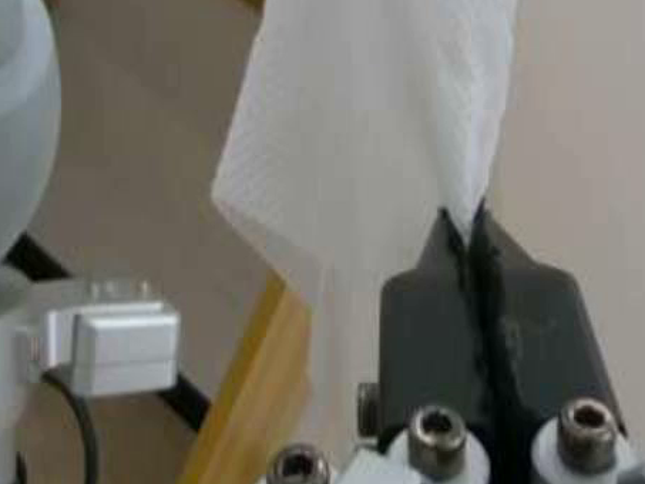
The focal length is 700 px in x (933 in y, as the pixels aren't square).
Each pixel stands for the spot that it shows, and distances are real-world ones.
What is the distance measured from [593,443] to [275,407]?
94.4 centimetres

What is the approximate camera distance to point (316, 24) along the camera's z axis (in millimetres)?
160

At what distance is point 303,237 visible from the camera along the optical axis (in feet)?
0.557

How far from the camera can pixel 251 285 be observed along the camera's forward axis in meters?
1.284

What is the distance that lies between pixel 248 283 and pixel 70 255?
1.197 feet

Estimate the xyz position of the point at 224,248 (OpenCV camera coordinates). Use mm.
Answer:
(-174, 12, 1296)

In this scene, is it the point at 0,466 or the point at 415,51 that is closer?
the point at 415,51

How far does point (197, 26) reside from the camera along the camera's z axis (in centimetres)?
129.5

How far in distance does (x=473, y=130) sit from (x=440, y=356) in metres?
0.045

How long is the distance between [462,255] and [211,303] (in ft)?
3.981

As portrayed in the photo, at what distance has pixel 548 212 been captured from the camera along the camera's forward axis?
114.8cm

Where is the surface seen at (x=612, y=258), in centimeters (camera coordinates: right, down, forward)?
(49.1, 2.2, 112.1)

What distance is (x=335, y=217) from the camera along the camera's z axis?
16.3 cm

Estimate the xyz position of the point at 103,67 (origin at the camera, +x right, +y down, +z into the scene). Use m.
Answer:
(-0.405, -0.243, 1.362)

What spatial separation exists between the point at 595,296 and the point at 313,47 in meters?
1.081

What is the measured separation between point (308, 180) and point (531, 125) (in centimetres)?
105.2

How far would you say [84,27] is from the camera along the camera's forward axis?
1.369 meters

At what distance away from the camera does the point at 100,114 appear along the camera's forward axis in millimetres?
1370

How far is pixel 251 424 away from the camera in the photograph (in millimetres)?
922
